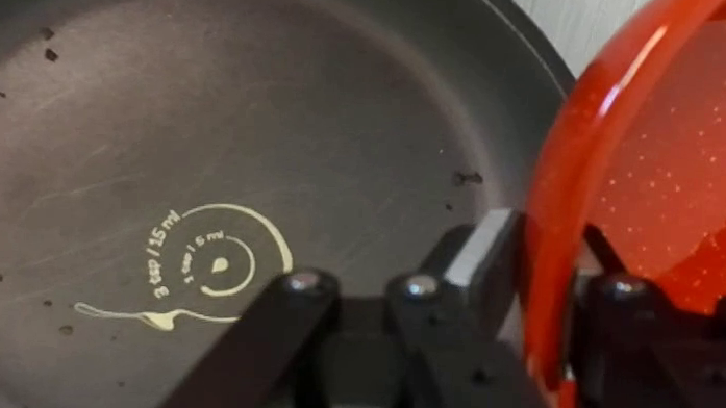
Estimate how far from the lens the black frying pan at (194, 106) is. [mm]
299
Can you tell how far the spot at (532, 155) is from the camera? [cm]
30.6
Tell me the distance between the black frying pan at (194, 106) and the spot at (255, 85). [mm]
25
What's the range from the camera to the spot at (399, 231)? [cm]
33.6
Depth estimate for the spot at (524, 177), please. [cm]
31.5
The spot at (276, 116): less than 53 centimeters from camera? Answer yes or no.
Yes.
